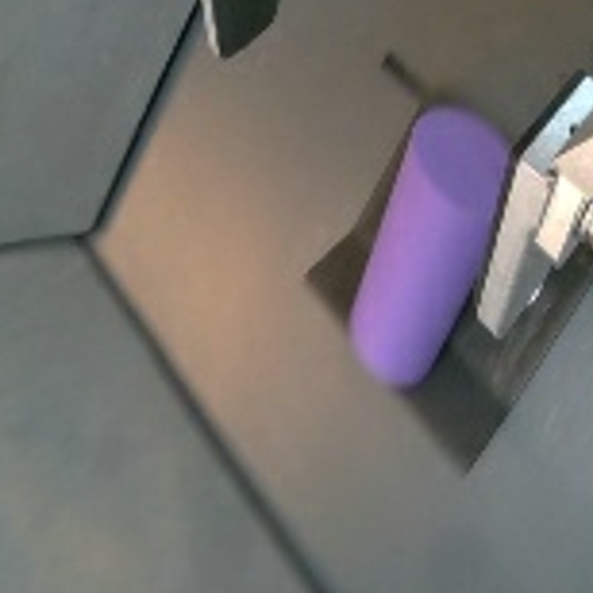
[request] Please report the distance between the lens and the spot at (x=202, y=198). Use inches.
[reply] 16.7in.
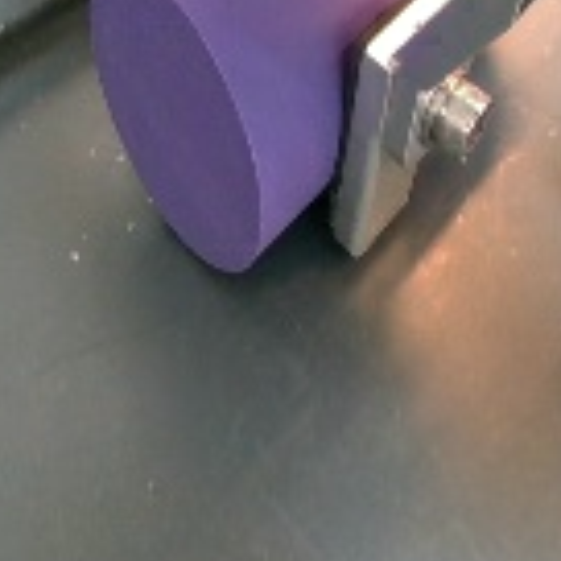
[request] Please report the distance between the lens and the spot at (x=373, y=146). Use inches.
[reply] 4.7in.
